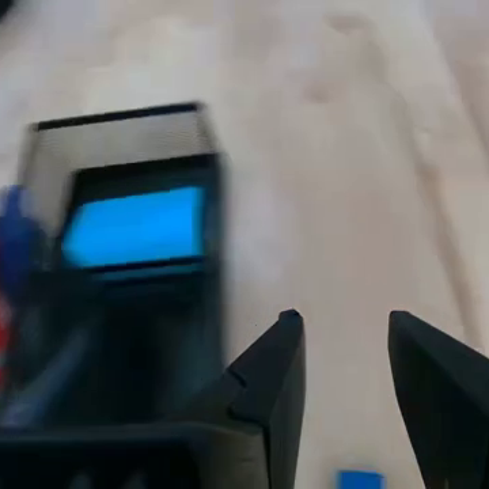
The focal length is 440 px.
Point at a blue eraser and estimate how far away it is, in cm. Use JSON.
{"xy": [141, 228], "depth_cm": 27.5}
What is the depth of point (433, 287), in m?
0.256
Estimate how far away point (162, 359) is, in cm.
24.6
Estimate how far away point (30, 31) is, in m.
0.402
